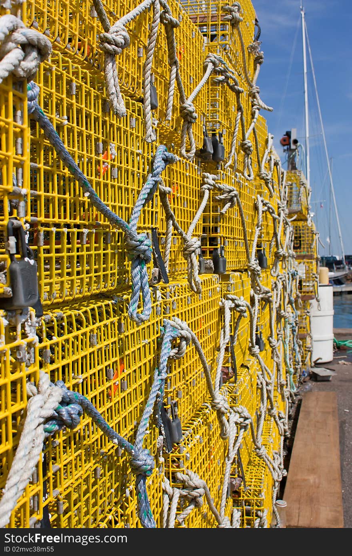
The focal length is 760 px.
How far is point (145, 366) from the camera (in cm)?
220.3
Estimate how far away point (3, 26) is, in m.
1.694
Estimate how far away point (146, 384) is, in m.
2.206
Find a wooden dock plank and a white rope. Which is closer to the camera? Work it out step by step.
Wooden dock plank: pixel (315, 465), depth ≈ 406.6 cm
White rope: pixel (188, 236), depth ≈ 247.6 cm
Depths: 247.6 < 406.6
Closer: white rope
